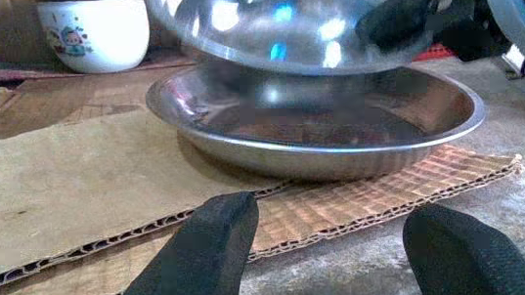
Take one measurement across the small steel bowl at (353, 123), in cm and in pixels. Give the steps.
Actual span ≈ 14.1 cm
Endpoints: (161, 118), (475, 127)
Apparent span = sqrt((475 - 161)^2 + (127 - 118)^2) = 314 px
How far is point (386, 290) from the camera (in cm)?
13.7
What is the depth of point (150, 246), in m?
0.146
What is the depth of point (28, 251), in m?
0.139
